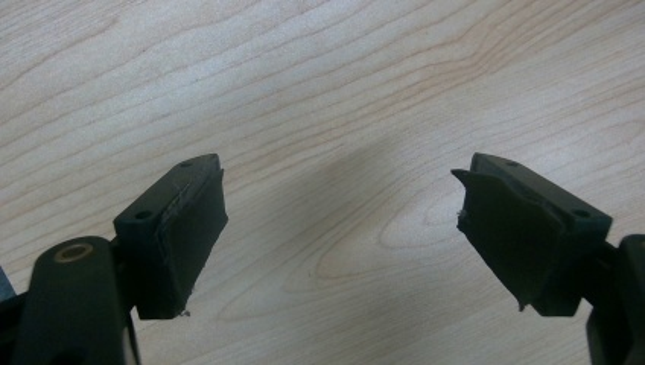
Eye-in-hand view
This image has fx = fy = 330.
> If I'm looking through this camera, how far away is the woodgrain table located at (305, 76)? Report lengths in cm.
Approximately 13.8 centimeters
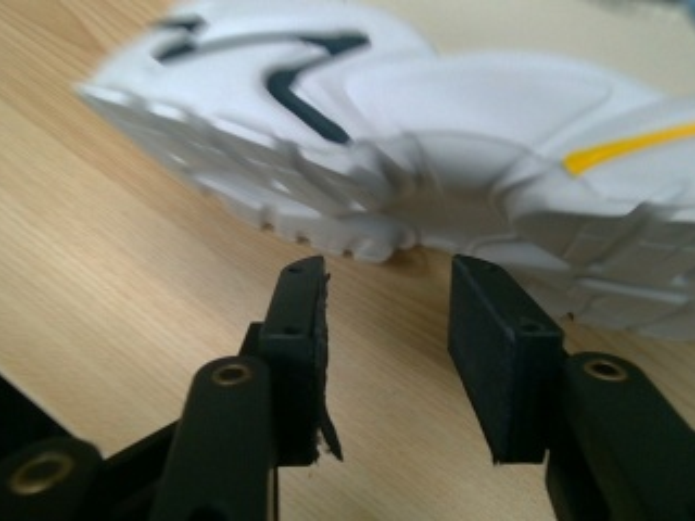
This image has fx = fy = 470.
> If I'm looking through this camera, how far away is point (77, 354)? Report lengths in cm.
Approximately 18.7 centimeters
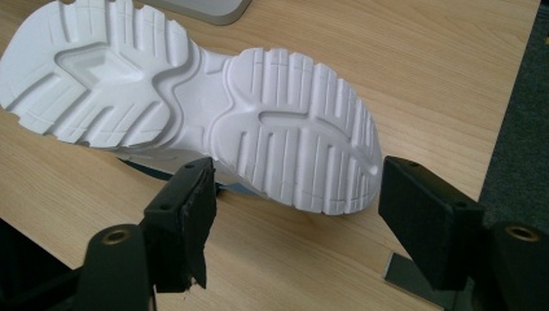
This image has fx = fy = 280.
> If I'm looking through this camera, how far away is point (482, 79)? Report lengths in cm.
Approximately 24.3 centimeters
